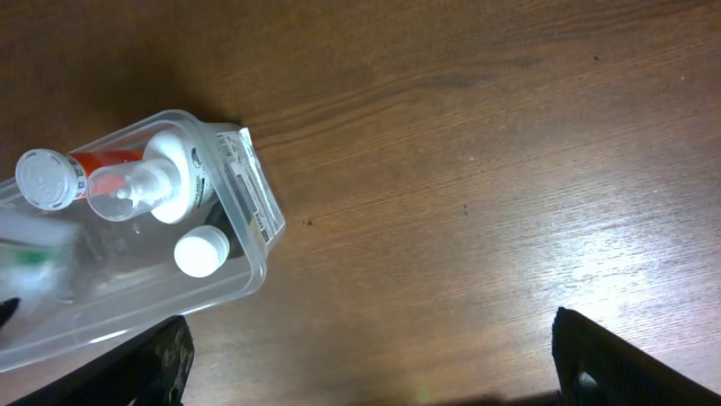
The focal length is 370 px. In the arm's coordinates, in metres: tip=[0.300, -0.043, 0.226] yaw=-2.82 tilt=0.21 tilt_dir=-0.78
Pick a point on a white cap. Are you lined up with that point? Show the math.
White cap: at (201, 253)
Spot straight below the gripper: (384, 178)
Error right in the image ≈ -0.113 m
Error up in the image ≈ -0.031 m
Image right, in the arm's axes = (cos(yaw), sin(yaw)) = (cos(-2.82), sin(-2.82)) = (-0.949, -0.316)
Image up, in the arm's axes = (-sin(yaw), cos(yaw)) = (0.316, -0.949)
Move = error right × image right + error up × image up = -0.113 × (-0.949, -0.316) + (-0.031) × (0.316, -0.949) = (0.097, 0.065) m
New position = tip + move = (0.300, -0.043) + (0.097, 0.065) = (0.397, 0.022) m
Length of the move = √(0.097² + 0.065²) = 0.117 m
Lined up (within 0.02 m)? 0.117 ≥ 0.02, so no
